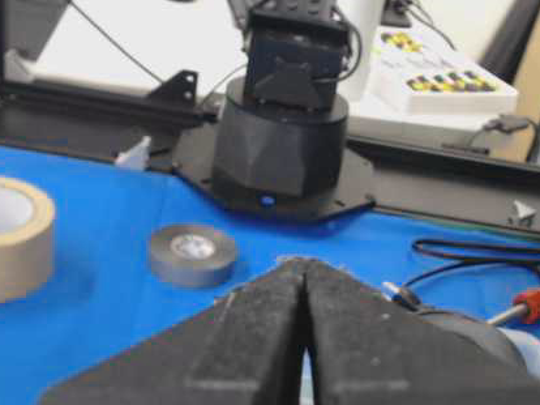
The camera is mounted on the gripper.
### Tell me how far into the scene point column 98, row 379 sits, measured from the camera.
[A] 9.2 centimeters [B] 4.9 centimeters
[A]

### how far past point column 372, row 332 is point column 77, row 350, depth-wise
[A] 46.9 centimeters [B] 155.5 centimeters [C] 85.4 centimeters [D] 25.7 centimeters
[A]

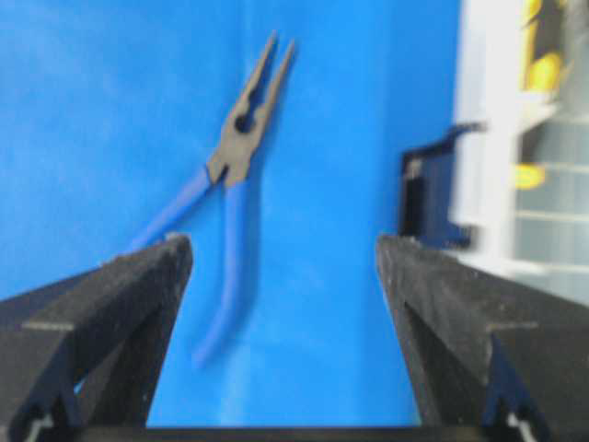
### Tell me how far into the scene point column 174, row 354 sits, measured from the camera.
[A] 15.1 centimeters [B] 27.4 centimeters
[B]

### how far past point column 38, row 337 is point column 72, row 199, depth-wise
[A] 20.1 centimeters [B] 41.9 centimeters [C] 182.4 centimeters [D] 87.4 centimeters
[A]

